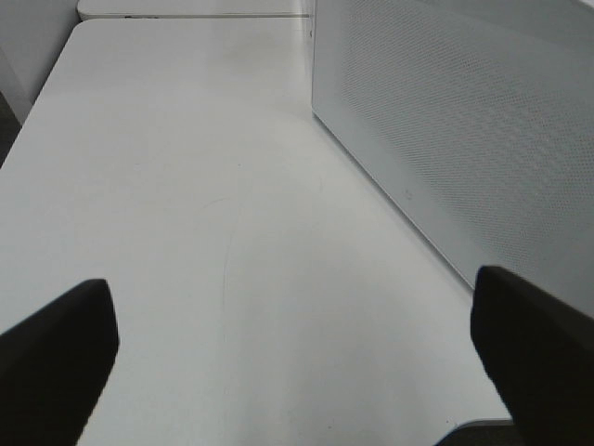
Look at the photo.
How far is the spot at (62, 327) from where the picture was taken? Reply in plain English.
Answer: The spot at (62, 327) sits about 96 mm away.
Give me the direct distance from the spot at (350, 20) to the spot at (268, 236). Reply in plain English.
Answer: ~211 mm
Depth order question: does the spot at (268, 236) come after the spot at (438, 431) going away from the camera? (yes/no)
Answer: Yes.
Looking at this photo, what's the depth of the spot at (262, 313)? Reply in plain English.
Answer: 386 mm from the camera.
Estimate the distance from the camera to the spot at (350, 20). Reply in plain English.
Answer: Close to 414 mm.
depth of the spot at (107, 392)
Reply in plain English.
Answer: Somewhere near 344 mm.
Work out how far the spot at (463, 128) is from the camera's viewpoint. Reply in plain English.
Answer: 336 mm, roughly.
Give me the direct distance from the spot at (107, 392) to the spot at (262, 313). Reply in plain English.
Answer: Best guess: 129 mm.
